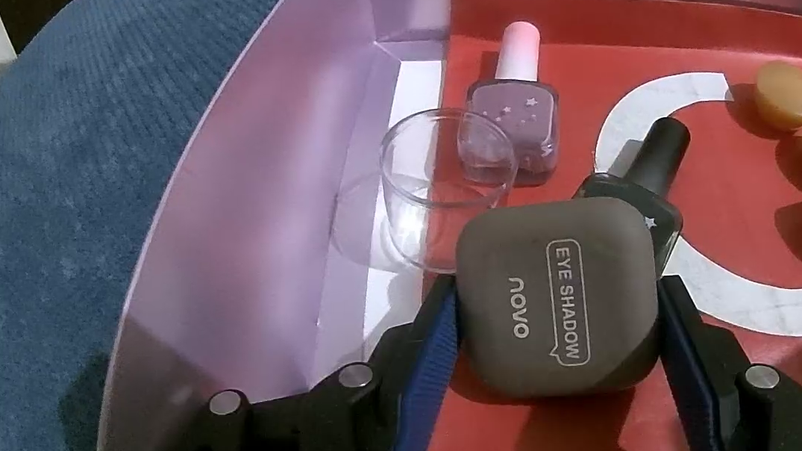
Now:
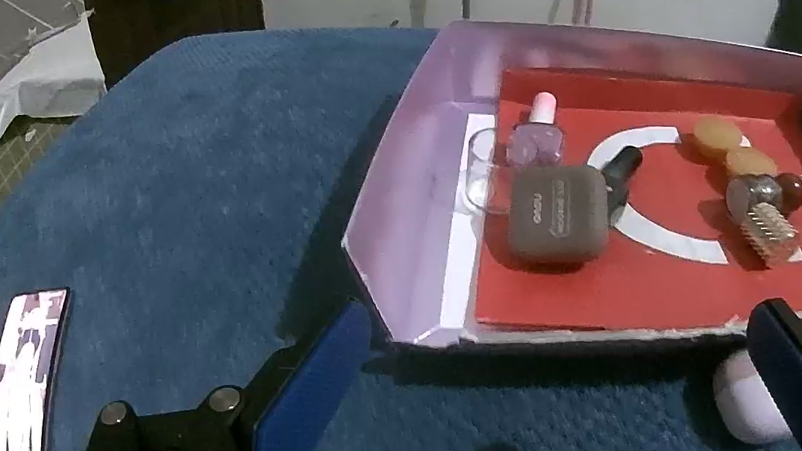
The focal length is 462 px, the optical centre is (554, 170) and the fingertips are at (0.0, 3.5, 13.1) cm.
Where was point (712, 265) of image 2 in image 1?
out of view
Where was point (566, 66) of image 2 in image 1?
out of view
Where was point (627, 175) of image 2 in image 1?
[668, 179]
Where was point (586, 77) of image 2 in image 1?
out of view
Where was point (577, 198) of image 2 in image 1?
[598, 275]
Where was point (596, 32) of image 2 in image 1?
out of view
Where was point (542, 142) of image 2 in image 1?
[520, 123]
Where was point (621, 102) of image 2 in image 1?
[636, 33]
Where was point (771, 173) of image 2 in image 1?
out of view
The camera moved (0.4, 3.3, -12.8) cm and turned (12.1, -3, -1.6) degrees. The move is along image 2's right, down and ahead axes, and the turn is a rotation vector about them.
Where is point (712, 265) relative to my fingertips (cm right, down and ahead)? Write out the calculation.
Same point in image 1: out of view, so can't triangulate
Estimated depth ≈ 24.2 cm
Right of the camera ≈ 8.8 cm
Down from the camera ≈ 5.3 cm
From the fingertips = (right, down, depth) − fingertips = (8.8, 5.3, 24.2) − (0.0, 3.5, 13.1) = (8.8, 1.8, 11.1) cm
If I closed now, would that point be between the fingertips? no
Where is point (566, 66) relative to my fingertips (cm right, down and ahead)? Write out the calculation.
Same point in image 1: out of view, so can't triangulate
Estimated depth ≈ 34.5 cm
Right of the camera = (x − centre x) × depth ÷ focal length = (566 − 554) × 34.5 ÷ 462 = 0.9 cm
Down from the camera = (y − centre y) × depth ÷ focal length = (66 − 170) × 34.5 ÷ 462 = -7.8 cm
From the fingertips = (right, down, depth) − fingertips = (0.9, -7.8, 34.5) − (0.0, 3.5, 13.1) = (0.9, -11.3, 21.4) cm
If I closed now, would that point be between the fingertips? no
